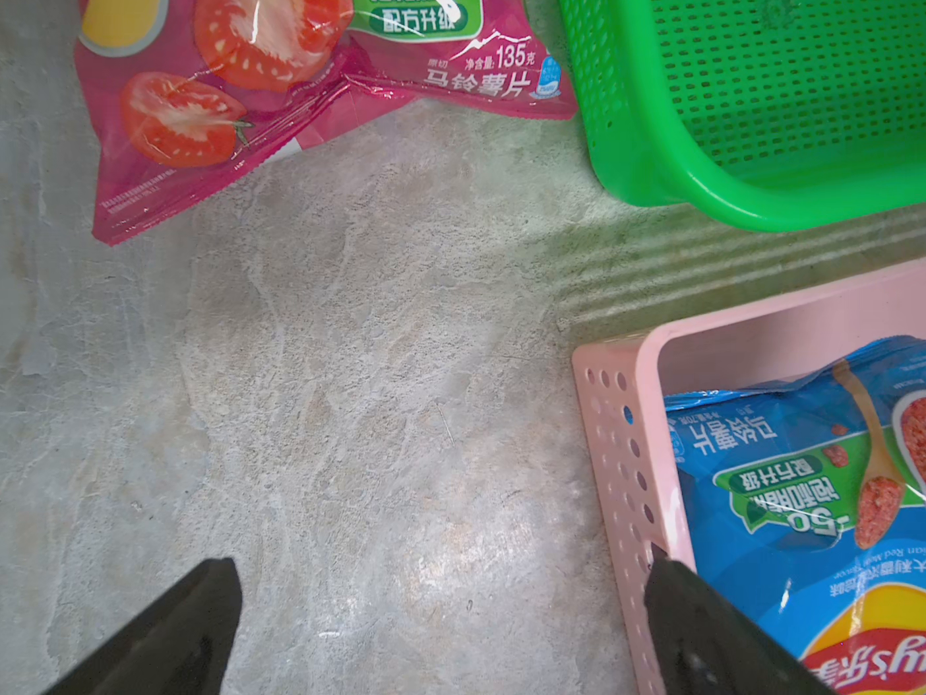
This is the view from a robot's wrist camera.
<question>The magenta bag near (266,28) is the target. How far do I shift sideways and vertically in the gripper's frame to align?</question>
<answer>The gripper should go 6.0 cm left and 10.3 cm up.</answer>
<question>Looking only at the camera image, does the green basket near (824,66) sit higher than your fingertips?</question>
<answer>Yes.</answer>
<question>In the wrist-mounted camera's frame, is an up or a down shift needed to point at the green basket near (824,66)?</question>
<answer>Needs to go up.</answer>
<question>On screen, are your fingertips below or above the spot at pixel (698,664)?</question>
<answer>The fingertips appear above the spot at pixel (698,664) in the 2D image.</answer>
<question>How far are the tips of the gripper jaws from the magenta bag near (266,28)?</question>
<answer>I estimate 16.2 cm.</answer>
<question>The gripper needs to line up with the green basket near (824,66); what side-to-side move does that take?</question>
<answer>Roughly 25.9 cm right.</answer>
